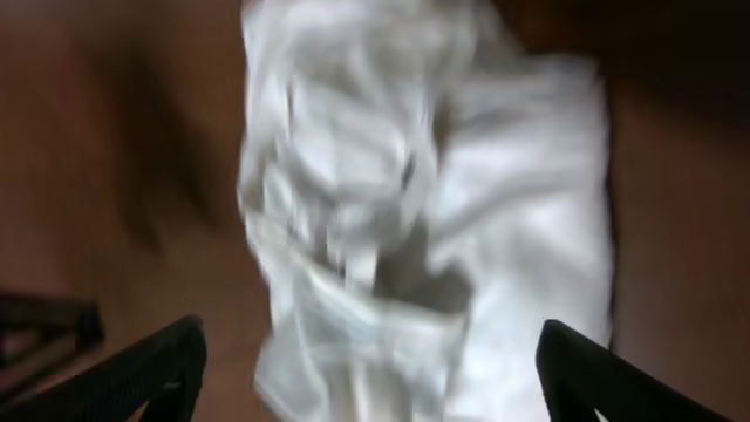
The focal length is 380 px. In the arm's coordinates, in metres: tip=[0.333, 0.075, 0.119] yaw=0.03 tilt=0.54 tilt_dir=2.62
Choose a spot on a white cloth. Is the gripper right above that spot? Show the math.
White cloth: pixel (423, 206)
Where the gripper would land: (481, 240)
Error right in the picture ≈ -0.027 m
Error up in the picture ≈ 0.019 m
Picture right, in the arm's axes = (cos(yaw), sin(yaw)) = (cos(0.03), sin(0.03)) = (1.000, 0.030)
Picture up, in the arm's axes = (-sin(yaw), cos(yaw)) = (-0.030, 1.000)
Move = error right × picture right + error up × picture up = -0.027 × (1.000, 0.030) + 0.019 × (-0.030, 1.000) = (-0.028, 0.018) m
Target = tip + move = (0.333, 0.075) + (-0.028, 0.018) = (0.305, 0.093) m
Length of the move = √((-0.028)² + 0.018²) = 0.033 m
Lined up (within 0.02 m)? 0.033 ≥ 0.02, so no
